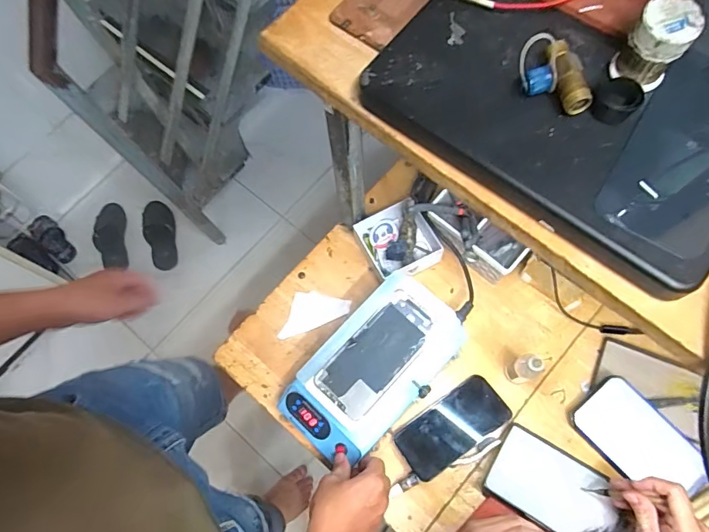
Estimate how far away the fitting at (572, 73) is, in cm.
29.2
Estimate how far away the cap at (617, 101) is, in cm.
29.3
